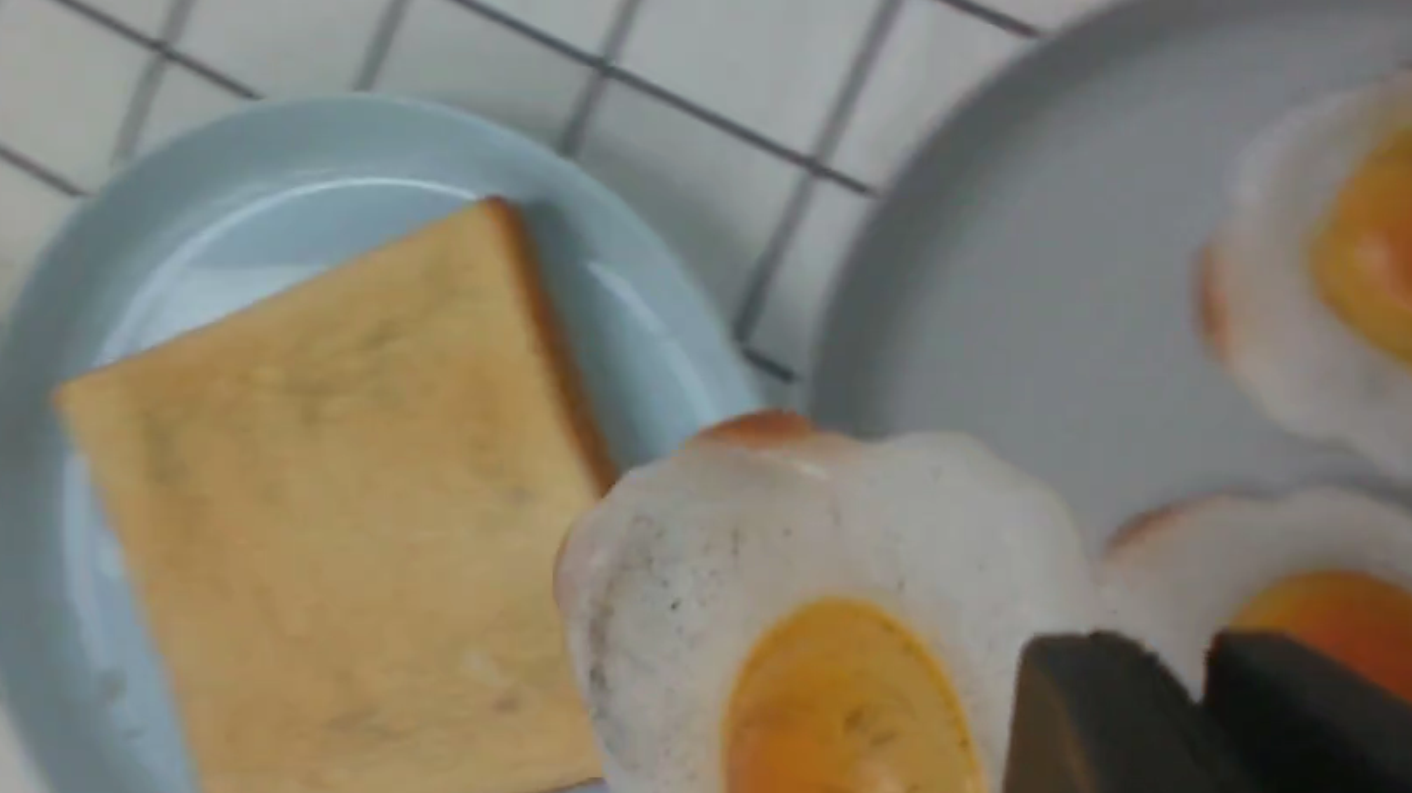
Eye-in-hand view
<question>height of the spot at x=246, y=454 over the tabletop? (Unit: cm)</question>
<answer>about 2.1 cm</answer>
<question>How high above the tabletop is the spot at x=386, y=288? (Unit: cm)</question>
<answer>about 2.0 cm</answer>
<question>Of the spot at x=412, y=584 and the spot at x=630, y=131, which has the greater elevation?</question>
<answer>the spot at x=412, y=584</answer>
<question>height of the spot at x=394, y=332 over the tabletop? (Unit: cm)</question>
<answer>about 2.0 cm</answer>
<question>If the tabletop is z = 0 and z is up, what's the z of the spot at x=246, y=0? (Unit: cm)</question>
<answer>about 0.0 cm</answer>
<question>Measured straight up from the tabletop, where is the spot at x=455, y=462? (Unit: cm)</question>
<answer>about 2.2 cm</answer>
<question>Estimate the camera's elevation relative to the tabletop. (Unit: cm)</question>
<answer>about 31.2 cm</answer>
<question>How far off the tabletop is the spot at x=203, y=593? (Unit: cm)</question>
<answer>about 2.2 cm</answer>
